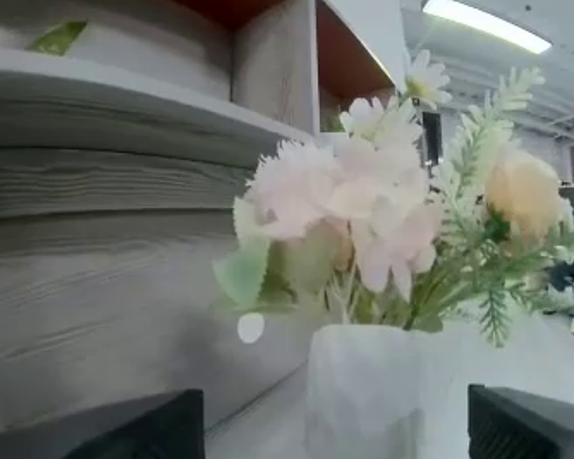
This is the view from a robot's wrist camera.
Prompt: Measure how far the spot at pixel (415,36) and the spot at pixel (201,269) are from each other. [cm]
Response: 291.9

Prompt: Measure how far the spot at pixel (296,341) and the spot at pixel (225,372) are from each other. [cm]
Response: 15.1

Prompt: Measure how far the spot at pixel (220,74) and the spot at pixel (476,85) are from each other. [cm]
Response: 385.7

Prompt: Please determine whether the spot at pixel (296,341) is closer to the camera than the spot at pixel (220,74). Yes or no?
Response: no

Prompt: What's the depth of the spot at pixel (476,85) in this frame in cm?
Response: 269.4

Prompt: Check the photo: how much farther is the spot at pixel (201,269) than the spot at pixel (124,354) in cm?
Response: 8.1

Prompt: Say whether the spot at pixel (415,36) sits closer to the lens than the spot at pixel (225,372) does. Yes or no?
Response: no

